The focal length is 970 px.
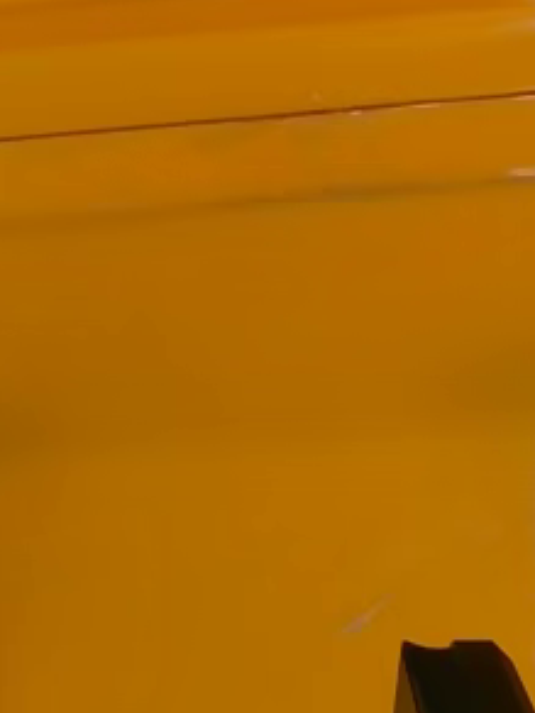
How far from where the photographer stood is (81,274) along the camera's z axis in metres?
0.240

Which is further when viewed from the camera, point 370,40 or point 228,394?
point 228,394

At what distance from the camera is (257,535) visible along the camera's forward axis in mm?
274

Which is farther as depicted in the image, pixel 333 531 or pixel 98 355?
pixel 333 531

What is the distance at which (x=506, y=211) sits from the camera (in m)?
0.242

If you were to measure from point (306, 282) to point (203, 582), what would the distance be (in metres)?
0.091

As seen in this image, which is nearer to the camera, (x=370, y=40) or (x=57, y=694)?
(x=370, y=40)

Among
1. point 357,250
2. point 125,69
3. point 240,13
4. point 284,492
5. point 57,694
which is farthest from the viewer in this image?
point 57,694

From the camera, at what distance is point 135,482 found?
10.42 inches

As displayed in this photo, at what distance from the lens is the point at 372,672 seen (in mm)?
294

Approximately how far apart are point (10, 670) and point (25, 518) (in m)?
0.050

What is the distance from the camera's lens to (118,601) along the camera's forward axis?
27.9cm

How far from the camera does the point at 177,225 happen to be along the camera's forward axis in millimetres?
237

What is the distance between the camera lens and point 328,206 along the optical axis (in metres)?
0.238

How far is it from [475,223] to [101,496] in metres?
0.122

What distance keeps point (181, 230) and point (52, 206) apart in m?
0.072

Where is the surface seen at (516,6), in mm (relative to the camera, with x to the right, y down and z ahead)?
(43, -60, 163)

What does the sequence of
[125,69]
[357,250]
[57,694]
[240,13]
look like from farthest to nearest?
[57,694], [357,250], [240,13], [125,69]

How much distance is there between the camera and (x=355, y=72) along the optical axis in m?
0.162

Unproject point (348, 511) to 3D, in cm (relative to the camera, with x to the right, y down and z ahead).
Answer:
(2.1, 4.1, 27.2)

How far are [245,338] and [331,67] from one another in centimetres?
10.1

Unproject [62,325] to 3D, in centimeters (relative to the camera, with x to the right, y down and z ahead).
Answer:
(-5.2, -0.8, 24.5)
